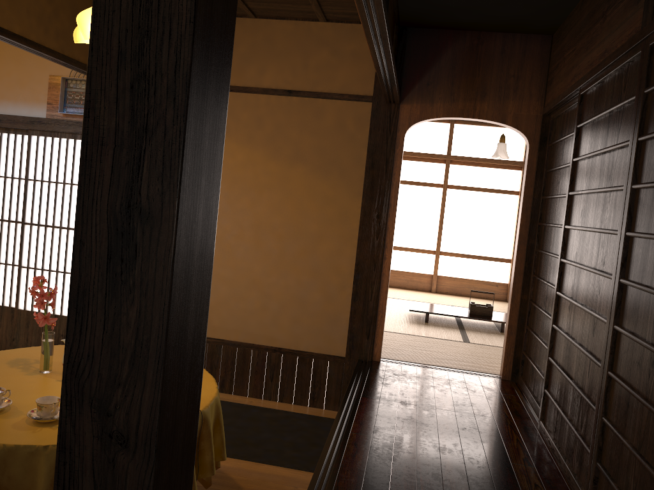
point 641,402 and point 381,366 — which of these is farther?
point 381,366

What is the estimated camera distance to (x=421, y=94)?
4307 millimetres

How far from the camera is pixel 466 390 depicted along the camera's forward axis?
12.9ft

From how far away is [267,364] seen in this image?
15.0ft

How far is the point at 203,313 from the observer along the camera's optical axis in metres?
0.63

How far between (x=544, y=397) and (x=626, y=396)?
3.96ft

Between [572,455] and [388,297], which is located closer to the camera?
[572,455]

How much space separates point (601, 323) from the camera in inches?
99.1

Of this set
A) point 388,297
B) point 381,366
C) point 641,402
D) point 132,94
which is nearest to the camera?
point 132,94

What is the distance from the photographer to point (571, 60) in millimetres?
3497

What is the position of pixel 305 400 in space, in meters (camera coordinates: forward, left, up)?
(4.52, 0.17, -1.37)

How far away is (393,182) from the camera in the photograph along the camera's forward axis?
436cm

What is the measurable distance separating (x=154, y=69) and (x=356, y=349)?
408 centimetres

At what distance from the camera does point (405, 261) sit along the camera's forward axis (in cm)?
1264

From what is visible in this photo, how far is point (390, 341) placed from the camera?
5.16 m

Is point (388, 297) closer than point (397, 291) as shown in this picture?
Yes

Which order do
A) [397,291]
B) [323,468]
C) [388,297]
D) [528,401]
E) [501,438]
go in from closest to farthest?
[323,468], [501,438], [528,401], [388,297], [397,291]

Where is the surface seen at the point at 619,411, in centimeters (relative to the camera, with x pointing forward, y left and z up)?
(220, -114, -71)

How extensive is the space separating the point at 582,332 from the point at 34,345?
438 cm

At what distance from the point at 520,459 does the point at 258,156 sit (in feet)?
9.34

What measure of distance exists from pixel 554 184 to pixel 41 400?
3.30 meters

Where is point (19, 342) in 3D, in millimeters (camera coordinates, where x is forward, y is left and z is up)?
(4932, 2679, -991)

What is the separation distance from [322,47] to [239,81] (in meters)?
0.71
